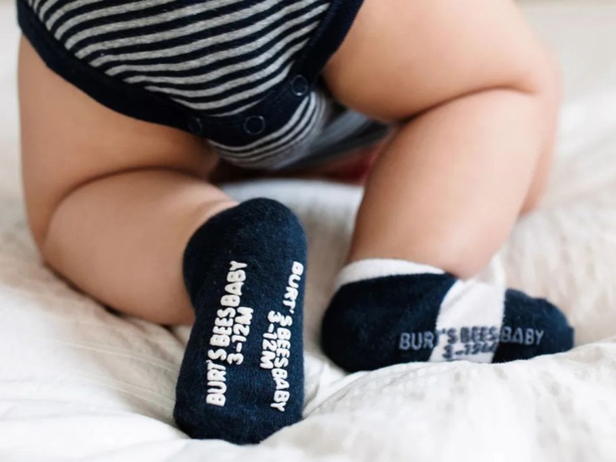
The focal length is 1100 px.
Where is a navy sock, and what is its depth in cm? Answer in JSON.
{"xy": [433, 318], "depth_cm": 45.7}
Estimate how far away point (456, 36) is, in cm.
48.5
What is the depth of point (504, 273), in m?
0.524
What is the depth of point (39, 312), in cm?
47.3
